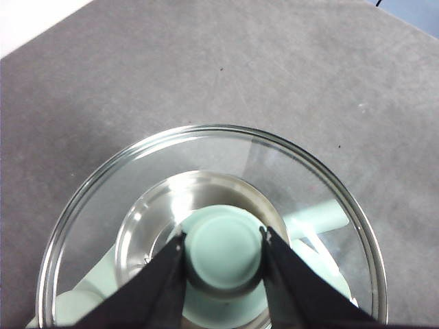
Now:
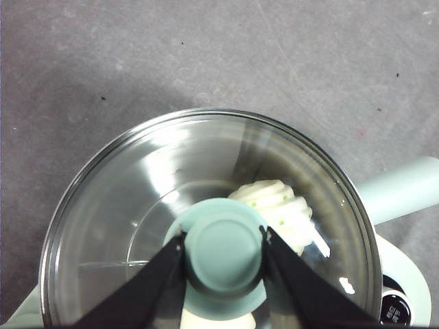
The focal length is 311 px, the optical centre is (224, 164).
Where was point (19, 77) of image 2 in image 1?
[77, 140]
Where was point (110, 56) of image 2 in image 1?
[140, 129]
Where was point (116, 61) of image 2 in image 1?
[144, 132]
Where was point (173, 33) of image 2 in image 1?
[183, 115]
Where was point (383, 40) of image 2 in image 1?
[329, 123]
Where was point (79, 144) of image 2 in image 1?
[115, 187]
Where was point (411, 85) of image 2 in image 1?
[349, 154]
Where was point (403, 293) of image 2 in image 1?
hidden
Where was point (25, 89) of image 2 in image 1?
[81, 149]
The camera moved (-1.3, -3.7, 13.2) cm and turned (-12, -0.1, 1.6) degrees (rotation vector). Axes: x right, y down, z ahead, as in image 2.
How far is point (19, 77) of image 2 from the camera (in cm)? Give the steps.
Match in image 1: (77, 140)
Lens distortion: small
With the camera's turn undone = (77, 140) rotated by (12, 0.1, -1.6) degrees = (71, 77)
Parallax in x = 71 − 19 = 52 px
Pixels from centre = 71 − 224 = -153 px
Depth = (focal length × move right − pixels from centre × move ahead) ÷ parallax = (311 × (-1.3) − (-153) × 13.2) ÷ 52 = (-404.3 − (-2019.6)) ÷ 52 = 1615.3 ÷ 52 = 31.1 cm
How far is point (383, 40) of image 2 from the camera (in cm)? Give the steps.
Match in image 1: (329, 123)
Lens distortion: small
With the camera's turn undone = (329, 123) rotated by (12, 0.1, -1.6) degrees = (333, 51)
Parallax in x = 333 − 383 = -50 px
Pixels from centre = 333 − 224 = 109 px
Depth = (focal length × move right − pixels from centre × move ahead) ÷ parallax = (311 × (-1.3) − 109 × 13.2) ÷ (-50) = (-404.3 − 1438.8) ÷ (-50) = -1843.1 ÷ (-50) = 36.9 cm
